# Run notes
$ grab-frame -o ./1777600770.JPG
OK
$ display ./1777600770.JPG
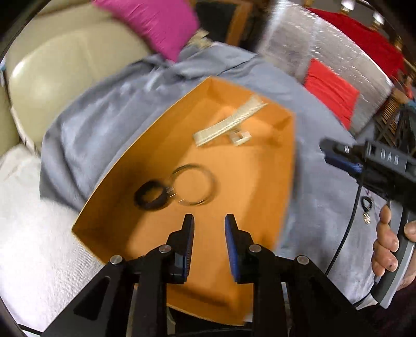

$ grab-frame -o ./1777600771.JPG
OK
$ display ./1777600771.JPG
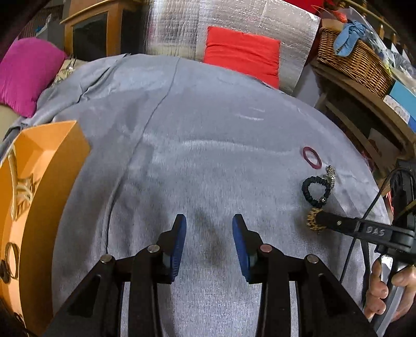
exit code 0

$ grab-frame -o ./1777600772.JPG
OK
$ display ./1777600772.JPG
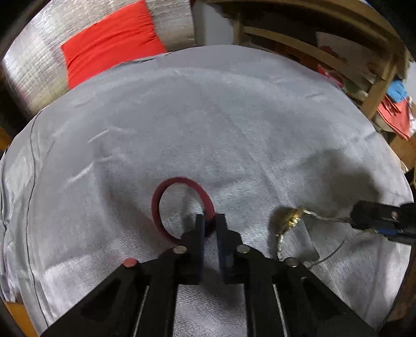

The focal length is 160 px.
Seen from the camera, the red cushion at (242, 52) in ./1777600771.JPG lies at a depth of 60 centimetres.
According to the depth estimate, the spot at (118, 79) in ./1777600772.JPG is 31 centimetres from the camera.
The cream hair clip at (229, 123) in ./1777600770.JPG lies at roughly 25 centimetres from the camera.
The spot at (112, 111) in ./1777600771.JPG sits 29 centimetres from the camera.
